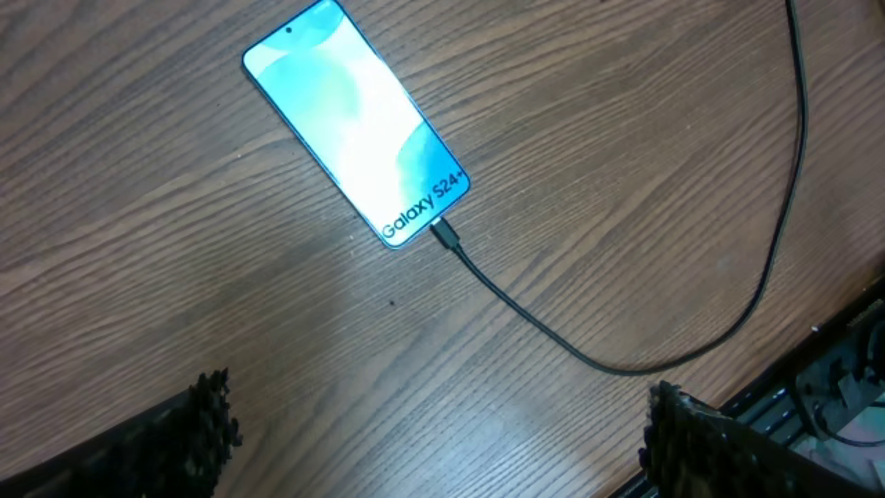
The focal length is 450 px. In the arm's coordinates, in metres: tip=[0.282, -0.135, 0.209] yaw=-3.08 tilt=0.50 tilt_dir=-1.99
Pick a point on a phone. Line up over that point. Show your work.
Phone: at (318, 69)
Going straight down, the gripper lands at: (362, 292)
Gap right in the image ≈ -0.030 m
Gap up in the image ≈ 0.146 m
Image right, in the arm's axes = (cos(yaw), sin(yaw)) = (cos(-3.08), sin(-3.08)) = (-0.998, -0.062)
Image up, in the arm's axes = (-sin(yaw), cos(yaw)) = (0.062, -0.998)
Move = gap right × image right + gap up × image up = -0.030 × (-0.998, -0.062) + 0.146 × (0.062, -0.998) = (0.039, -0.144) m
Goal = tip + move = (0.282, -0.135) + (0.039, -0.144) = (0.321, -0.279) m
Distance to move = √(0.039² + (-0.144)²) = 0.149 m
Lined up already (within 0.02 m)? 0.149 ≥ 0.02, so no
